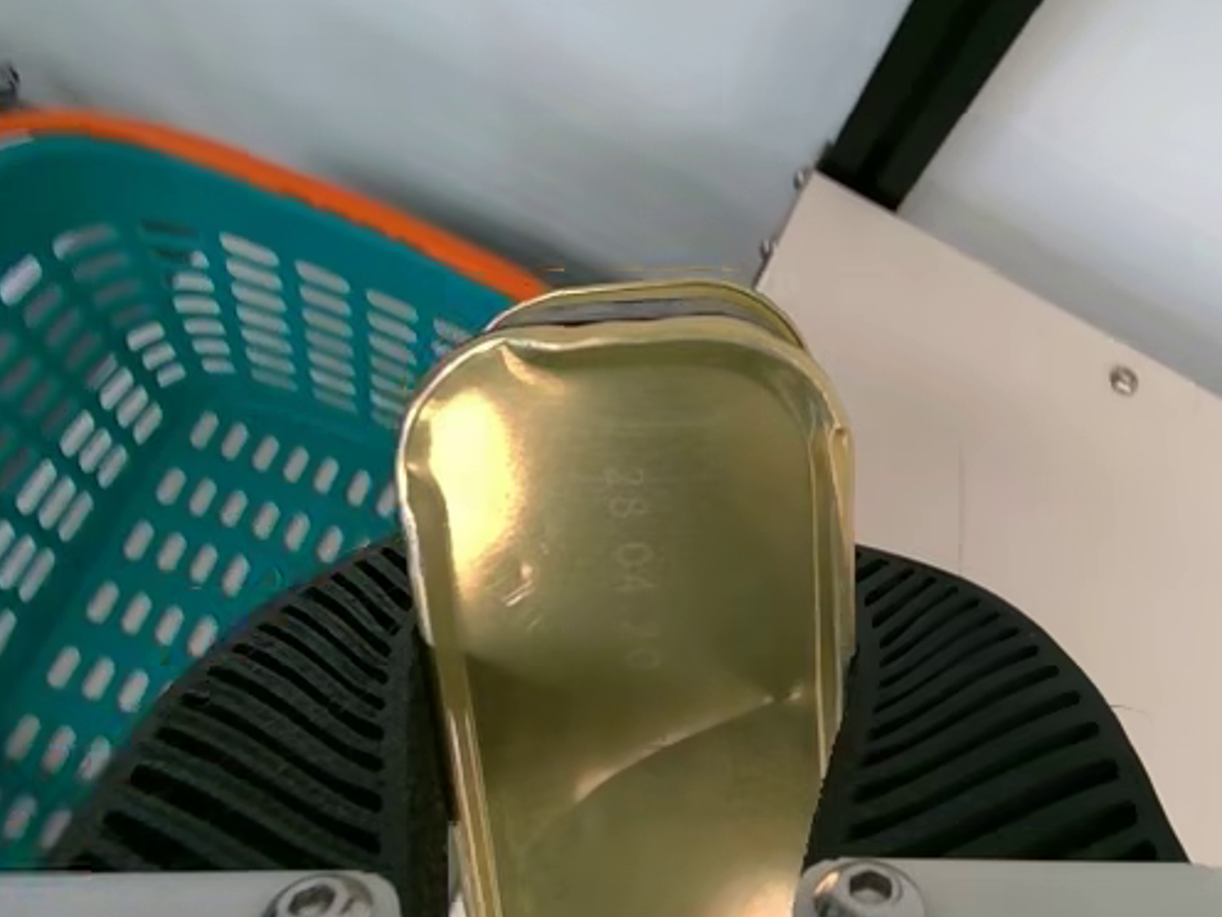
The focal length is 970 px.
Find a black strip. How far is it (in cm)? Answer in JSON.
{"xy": [976, 3], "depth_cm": 34.2}
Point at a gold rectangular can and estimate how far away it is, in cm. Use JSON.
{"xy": [627, 467], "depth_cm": 10.0}
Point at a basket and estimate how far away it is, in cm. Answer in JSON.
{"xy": [188, 331], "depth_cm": 49.8}
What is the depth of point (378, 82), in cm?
56.1
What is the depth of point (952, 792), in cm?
8.6
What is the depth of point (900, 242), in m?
0.432
